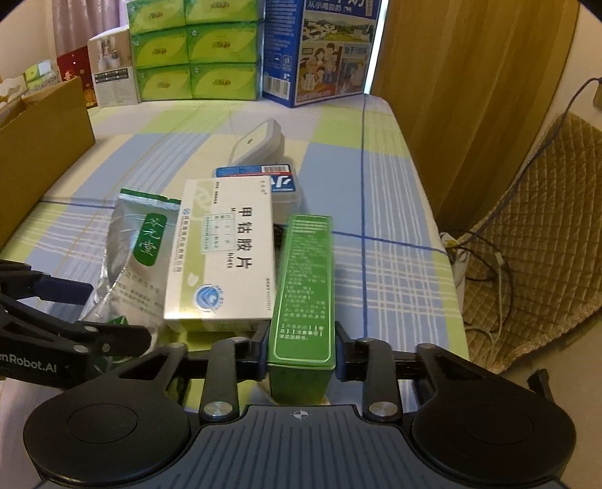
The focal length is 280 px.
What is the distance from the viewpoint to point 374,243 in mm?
260

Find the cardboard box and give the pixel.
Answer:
(45, 124)

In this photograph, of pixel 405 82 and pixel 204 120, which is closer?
pixel 204 120

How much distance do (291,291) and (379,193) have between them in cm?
22.1

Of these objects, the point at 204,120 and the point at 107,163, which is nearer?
the point at 107,163

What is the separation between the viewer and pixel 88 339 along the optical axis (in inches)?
4.05

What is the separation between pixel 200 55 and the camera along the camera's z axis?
38.5 cm

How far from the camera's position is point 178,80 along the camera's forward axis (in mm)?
427

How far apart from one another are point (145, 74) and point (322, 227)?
1.782 feet

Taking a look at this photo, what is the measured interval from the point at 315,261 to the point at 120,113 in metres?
0.559

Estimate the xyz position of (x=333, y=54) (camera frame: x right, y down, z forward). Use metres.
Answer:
(0.062, -0.378, 0.415)

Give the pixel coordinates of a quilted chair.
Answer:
(534, 211)

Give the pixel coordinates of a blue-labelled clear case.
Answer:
[273, 181]

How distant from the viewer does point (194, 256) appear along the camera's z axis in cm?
17.8

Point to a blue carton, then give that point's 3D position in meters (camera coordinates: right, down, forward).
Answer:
[320, 53], at (0.036, -0.361, 0.394)

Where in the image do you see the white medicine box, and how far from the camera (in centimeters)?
(222, 256), 18.0 centimeters

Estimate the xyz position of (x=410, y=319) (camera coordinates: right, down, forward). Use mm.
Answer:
(89, 48, 211)

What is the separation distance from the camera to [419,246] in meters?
0.263

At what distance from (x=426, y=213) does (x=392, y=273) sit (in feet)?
0.351

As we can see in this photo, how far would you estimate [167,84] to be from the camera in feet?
1.421

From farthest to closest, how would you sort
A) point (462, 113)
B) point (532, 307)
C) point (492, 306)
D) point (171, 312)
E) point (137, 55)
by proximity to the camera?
point (492, 306) → point (462, 113) → point (532, 307) → point (137, 55) → point (171, 312)

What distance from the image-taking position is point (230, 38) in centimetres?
35.9

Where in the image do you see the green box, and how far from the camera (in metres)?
(303,297), 0.128 metres
